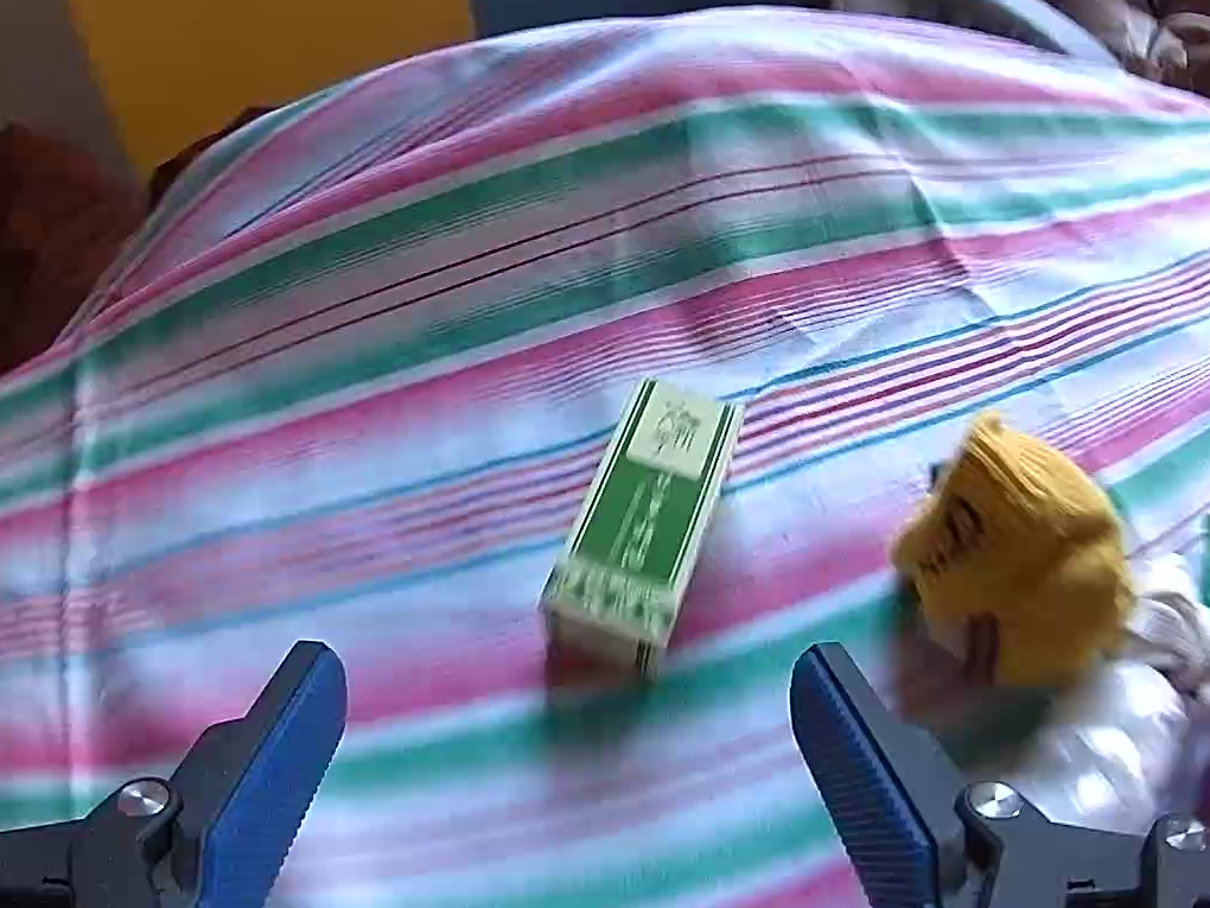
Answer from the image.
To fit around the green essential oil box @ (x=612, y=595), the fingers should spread 3.0cm.
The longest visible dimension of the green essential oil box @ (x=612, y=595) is 7.4cm.
